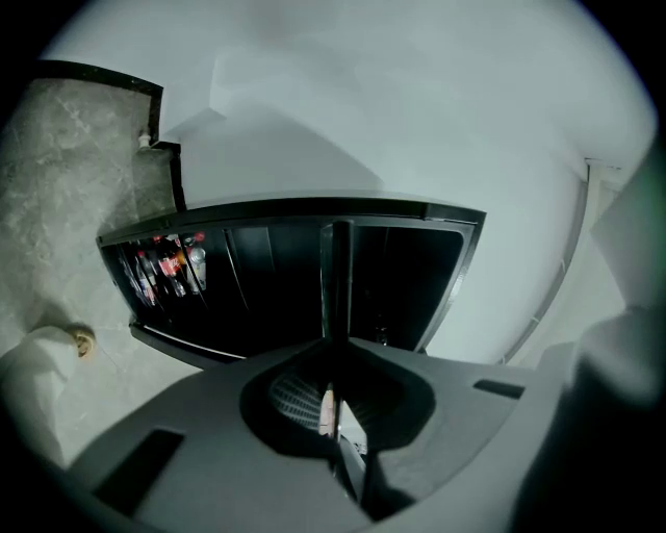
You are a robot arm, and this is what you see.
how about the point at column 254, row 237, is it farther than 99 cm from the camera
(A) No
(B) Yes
(A) No
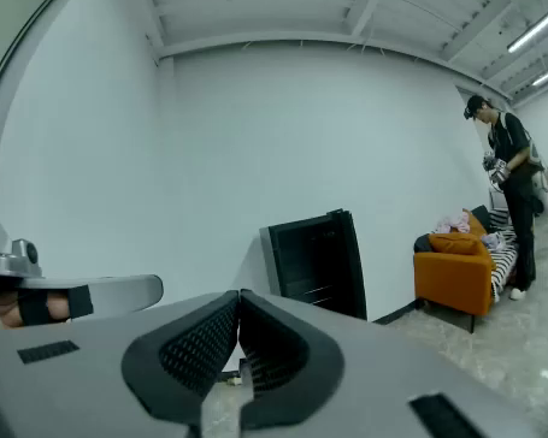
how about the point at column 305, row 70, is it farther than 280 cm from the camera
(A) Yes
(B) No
(B) No
